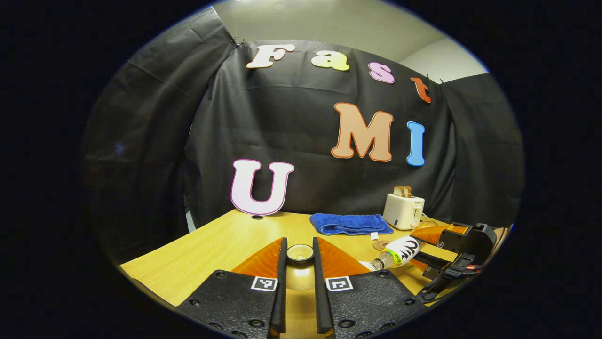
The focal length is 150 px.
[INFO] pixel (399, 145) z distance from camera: 67.9 centimeters.
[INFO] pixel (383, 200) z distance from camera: 69.8 centimeters.
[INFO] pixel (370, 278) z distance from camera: 6.1 centimeters.
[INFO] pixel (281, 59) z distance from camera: 69.3 centimeters.
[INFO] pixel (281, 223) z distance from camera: 57.6 centimeters.
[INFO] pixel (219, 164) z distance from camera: 66.4 centimeters.
